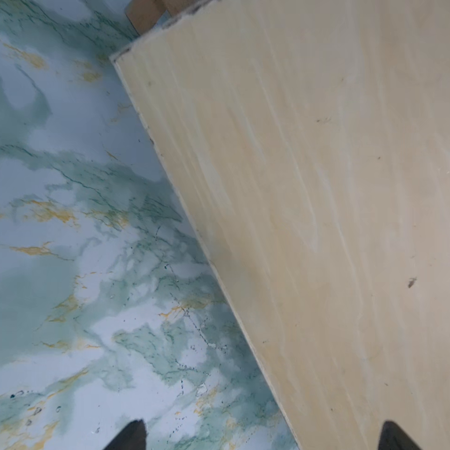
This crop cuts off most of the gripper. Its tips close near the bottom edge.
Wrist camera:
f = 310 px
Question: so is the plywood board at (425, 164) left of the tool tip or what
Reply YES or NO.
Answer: NO

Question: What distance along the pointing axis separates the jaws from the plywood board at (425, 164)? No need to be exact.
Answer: ~0.07 m

